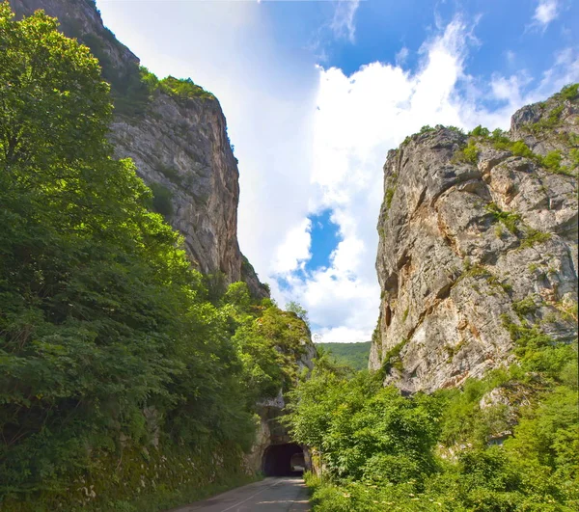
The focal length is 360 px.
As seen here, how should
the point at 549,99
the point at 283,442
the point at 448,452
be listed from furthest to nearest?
the point at 549,99 > the point at 283,442 > the point at 448,452

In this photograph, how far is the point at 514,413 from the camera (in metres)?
21.9

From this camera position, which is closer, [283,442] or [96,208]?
[96,208]

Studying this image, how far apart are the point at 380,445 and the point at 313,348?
40156 mm

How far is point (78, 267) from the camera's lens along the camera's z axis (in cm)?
952

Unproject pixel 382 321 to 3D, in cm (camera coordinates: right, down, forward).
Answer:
(1536, 1082, 5925)

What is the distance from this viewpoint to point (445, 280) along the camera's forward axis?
4069cm

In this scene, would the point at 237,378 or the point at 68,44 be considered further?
the point at 237,378

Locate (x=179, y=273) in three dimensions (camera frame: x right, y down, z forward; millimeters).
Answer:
(-5979, 940, 19438)

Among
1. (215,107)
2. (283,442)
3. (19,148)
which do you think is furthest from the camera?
(215,107)

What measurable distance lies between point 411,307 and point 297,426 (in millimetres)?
32814

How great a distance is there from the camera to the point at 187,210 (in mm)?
46156

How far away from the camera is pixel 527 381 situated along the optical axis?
2322 centimetres

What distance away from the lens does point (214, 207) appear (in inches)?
2152

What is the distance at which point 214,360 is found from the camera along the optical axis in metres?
19.0

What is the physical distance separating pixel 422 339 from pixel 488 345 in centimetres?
929

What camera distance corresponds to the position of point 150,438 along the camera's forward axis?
554 inches

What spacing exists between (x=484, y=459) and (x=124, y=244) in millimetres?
12149

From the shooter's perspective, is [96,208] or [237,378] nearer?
[96,208]

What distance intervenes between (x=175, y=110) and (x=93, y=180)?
5300cm

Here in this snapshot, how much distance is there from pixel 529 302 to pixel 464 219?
1299 cm

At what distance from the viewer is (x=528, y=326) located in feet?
99.2

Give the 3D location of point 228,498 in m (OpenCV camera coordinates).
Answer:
(-2.96, 11.70, 17.36)
